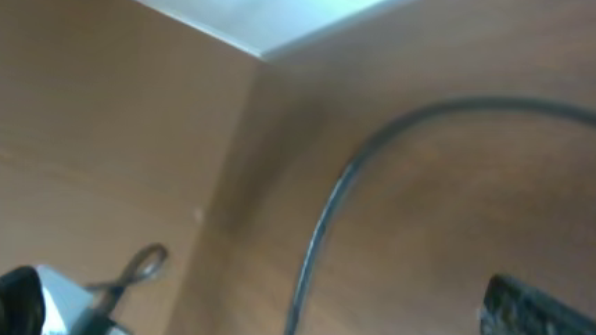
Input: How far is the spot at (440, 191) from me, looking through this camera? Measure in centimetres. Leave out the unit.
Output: 44.5
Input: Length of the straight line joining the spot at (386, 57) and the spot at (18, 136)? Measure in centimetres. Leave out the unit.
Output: 74.3
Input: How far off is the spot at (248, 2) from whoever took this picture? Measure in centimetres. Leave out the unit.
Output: 81.9
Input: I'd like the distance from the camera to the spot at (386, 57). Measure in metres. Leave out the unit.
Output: 0.607
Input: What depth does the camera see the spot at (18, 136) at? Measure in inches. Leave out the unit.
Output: 34.4
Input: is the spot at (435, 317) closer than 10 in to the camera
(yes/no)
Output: No.
